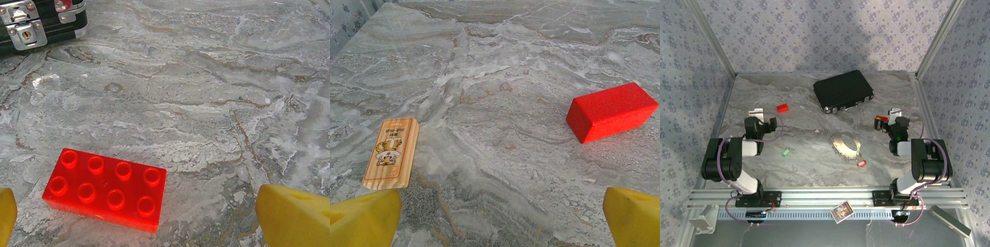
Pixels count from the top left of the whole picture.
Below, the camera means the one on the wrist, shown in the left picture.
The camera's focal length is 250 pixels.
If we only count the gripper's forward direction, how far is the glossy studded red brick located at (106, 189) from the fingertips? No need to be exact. 3cm.
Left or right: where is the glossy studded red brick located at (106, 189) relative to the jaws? Left.
